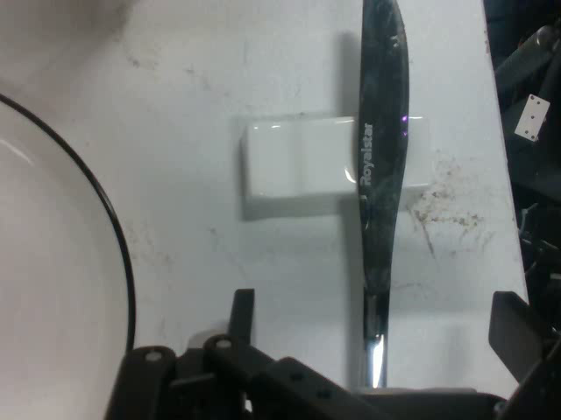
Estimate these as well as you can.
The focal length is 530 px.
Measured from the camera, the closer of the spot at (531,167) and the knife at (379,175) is the knife at (379,175).
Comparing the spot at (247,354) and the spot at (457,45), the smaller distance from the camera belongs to the spot at (247,354).
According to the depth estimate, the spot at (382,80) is 200 mm from the camera.
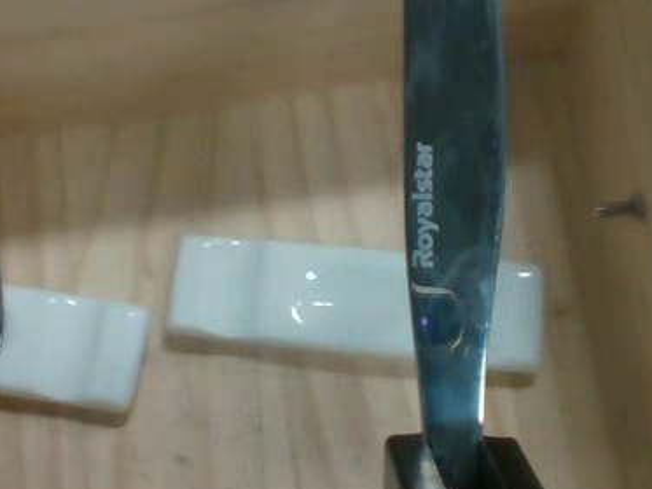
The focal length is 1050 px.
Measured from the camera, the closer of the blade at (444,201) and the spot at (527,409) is the blade at (444,201).
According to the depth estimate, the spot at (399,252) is 314 mm from the camera.
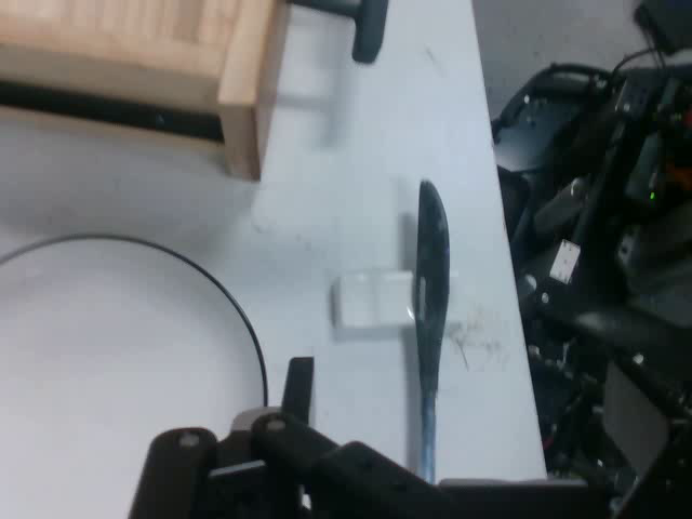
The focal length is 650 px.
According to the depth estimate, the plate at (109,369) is 356 mm from the camera.
